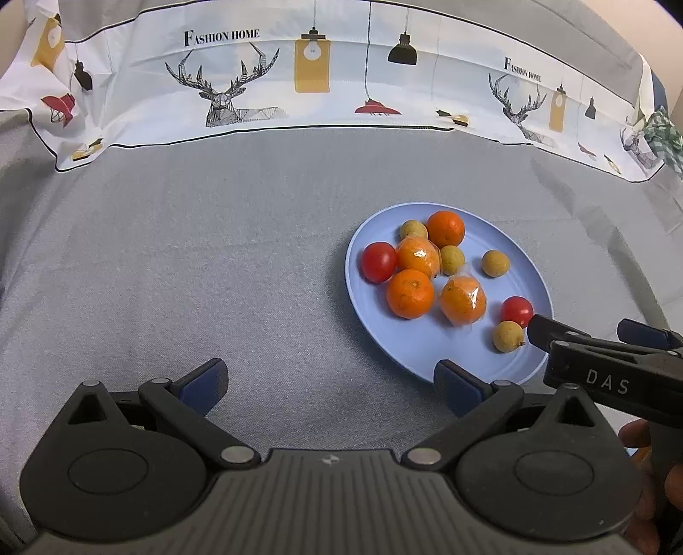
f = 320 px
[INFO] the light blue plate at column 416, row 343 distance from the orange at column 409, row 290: 4 cm
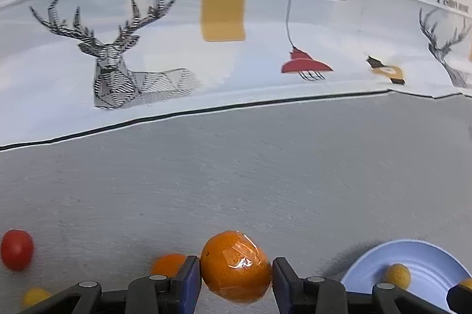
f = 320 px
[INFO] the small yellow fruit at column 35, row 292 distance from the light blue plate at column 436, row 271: 36 cm
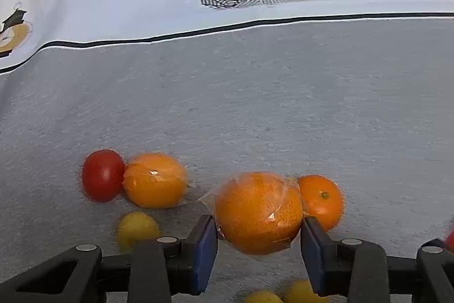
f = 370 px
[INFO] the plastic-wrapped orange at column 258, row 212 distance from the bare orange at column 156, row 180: 10 cm
